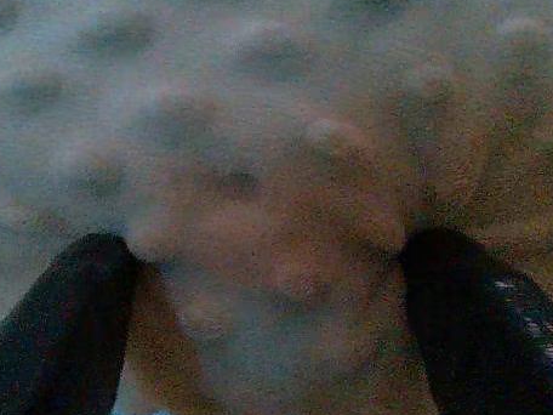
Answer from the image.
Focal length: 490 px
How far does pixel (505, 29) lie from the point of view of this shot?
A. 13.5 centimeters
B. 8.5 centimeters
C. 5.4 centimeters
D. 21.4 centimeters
B. 8.5 centimeters

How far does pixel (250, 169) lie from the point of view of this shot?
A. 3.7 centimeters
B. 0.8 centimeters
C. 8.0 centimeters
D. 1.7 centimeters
C. 8.0 centimeters

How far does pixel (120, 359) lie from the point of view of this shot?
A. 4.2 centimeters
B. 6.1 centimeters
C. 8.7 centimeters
C. 8.7 centimeters

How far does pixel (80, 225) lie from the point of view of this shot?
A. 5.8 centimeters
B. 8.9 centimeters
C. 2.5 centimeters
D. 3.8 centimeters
B. 8.9 centimeters

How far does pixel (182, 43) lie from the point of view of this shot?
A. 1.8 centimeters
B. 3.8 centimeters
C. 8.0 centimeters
C. 8.0 centimeters

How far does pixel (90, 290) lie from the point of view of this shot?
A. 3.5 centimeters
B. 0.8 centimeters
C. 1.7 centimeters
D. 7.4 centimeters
D. 7.4 centimeters

